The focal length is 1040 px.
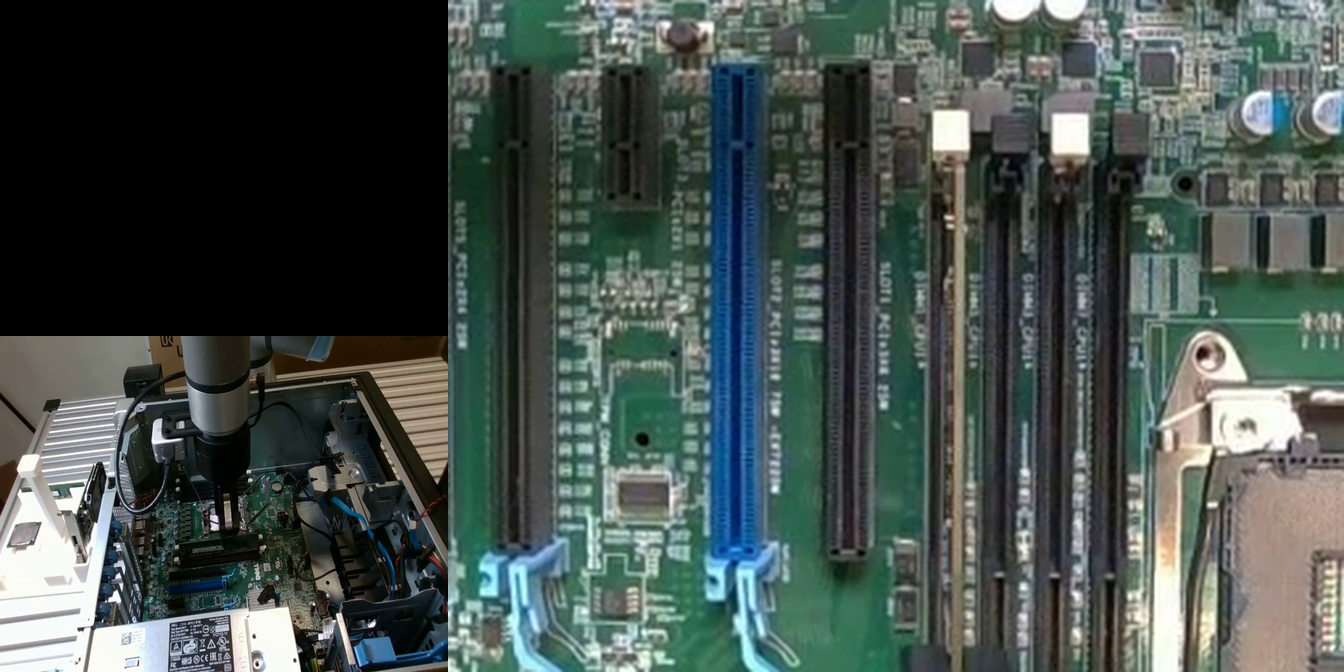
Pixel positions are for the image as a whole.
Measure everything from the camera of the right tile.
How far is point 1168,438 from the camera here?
0.20m

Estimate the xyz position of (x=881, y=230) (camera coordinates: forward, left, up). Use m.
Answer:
(0.196, 0.003, 0.020)

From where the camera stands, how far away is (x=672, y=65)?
0.20 m

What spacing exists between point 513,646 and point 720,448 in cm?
5.8

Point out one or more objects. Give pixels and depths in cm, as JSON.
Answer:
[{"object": "green motherboard", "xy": [700, 539], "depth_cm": 20.0}, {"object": "ram", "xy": [952, 410], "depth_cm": 19.3}]

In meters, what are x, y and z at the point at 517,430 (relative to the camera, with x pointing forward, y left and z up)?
(0.195, 0.071, -0.018)

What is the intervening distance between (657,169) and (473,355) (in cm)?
5.0

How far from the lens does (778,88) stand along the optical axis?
0.20m

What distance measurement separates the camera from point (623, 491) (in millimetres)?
200

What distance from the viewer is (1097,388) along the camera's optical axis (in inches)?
7.74

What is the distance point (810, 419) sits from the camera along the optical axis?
0.652ft

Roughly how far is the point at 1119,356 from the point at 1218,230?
0.03 metres

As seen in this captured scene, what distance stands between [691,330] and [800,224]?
0.03m

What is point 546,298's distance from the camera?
196 millimetres

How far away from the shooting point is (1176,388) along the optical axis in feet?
0.65
